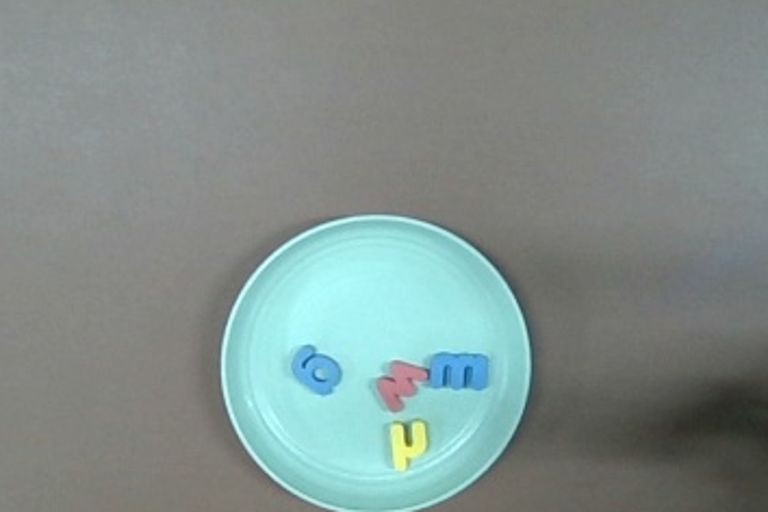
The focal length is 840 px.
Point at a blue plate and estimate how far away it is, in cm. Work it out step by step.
Location: (361, 296)
Endpoints: (222, 365), (530, 365)
Span in the image = 530 − 222 = 308 px
True span ≈ 19.9 cm
Distance from the camera = focal length × true span ÷ span in the image = 840 × 19.9 ÷ 308 = 54.3 cm
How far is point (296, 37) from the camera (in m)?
0.527
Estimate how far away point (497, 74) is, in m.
0.531
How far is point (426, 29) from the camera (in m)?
0.526
